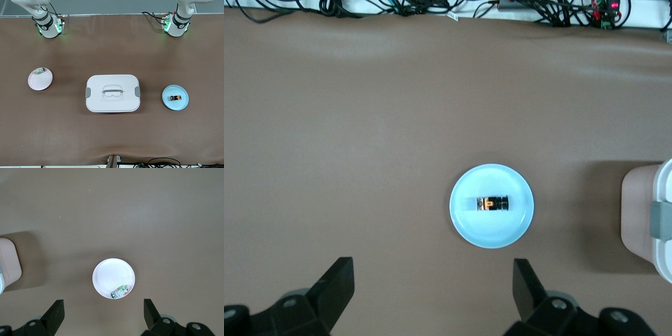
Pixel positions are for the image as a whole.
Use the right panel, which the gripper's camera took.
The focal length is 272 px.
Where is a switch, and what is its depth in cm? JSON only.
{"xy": [493, 203], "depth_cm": 58.2}
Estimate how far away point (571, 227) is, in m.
0.620
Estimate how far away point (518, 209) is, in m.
0.611
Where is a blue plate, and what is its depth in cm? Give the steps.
Location: (492, 235)
Opposite edges: (450, 206), (534, 206)
Size in the image = 534 - 450 = 84 px
True size ≈ 18.8 cm
Depth = focal length × true size / size in the image = 272 × 18.8 / 84 = 60.9 cm
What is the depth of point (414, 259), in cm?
61.5
